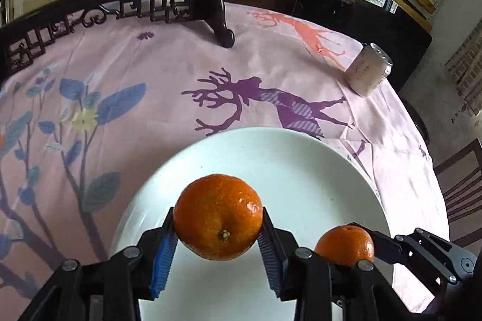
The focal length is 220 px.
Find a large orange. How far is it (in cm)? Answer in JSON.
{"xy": [217, 213], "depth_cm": 9.2}
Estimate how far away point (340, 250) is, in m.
0.111
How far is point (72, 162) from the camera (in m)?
0.169
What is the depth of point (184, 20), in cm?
30.0
